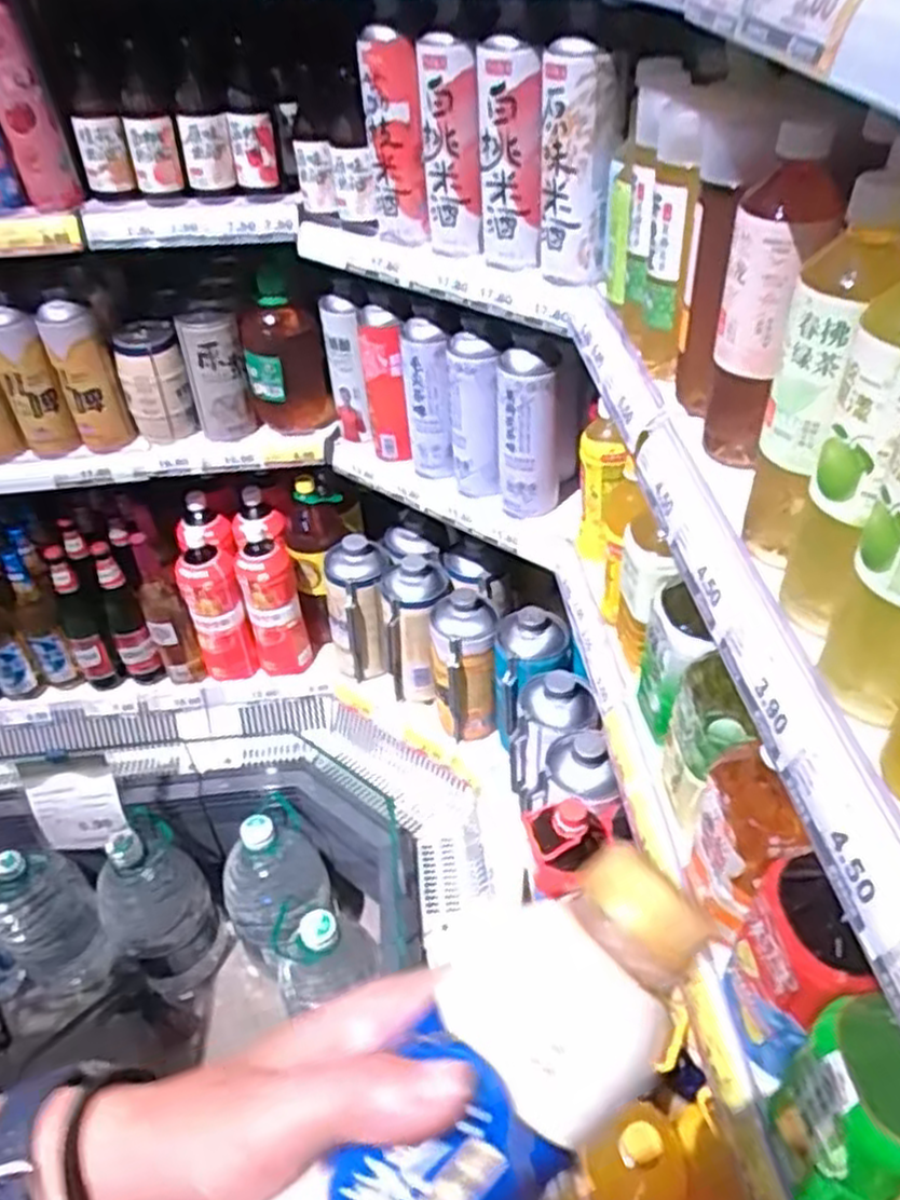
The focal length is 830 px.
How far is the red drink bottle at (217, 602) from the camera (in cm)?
144.9
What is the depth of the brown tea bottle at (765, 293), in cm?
53.8
